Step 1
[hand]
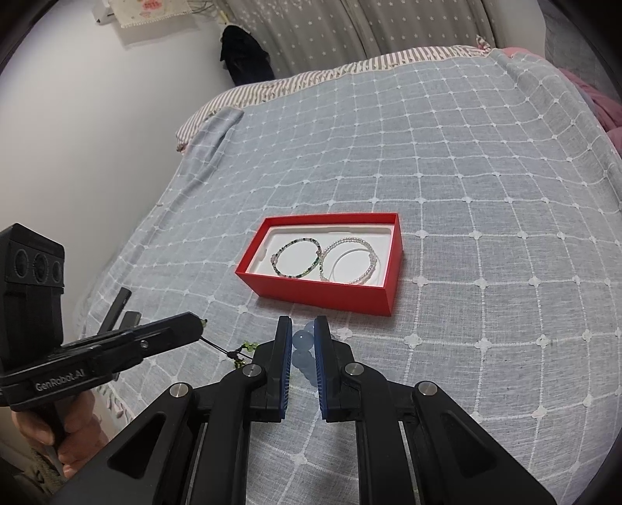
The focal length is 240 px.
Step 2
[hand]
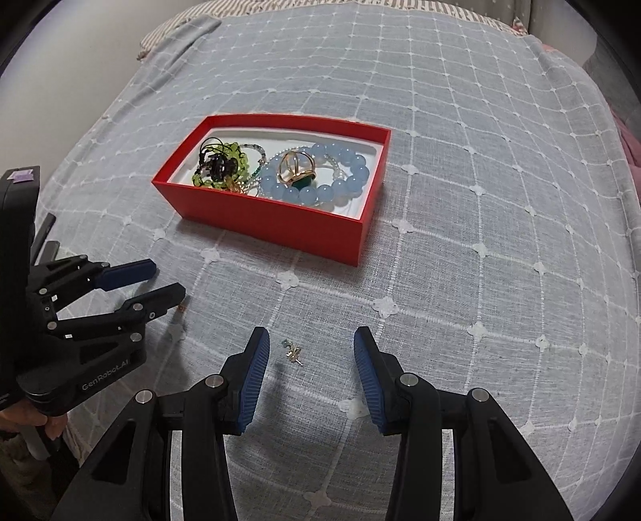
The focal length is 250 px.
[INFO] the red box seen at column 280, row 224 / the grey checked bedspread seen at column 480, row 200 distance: 7 in
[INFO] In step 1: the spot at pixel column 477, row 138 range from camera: 14 in
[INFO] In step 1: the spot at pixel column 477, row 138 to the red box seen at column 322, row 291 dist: 19 in
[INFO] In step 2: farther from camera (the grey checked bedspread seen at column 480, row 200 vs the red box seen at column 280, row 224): the grey checked bedspread
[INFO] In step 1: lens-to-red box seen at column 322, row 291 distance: 10 in
